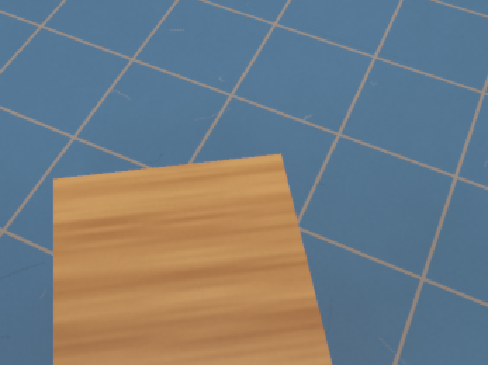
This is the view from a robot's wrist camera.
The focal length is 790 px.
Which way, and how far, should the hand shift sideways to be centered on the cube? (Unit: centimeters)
Left by 0.5 cm
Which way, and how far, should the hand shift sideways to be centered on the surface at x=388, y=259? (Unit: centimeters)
Right by 4.1 cm
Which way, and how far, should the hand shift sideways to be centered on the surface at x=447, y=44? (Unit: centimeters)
Right by 6.9 cm
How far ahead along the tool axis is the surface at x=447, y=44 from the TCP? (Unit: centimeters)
11.3 cm
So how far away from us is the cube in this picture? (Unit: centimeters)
13.5 cm
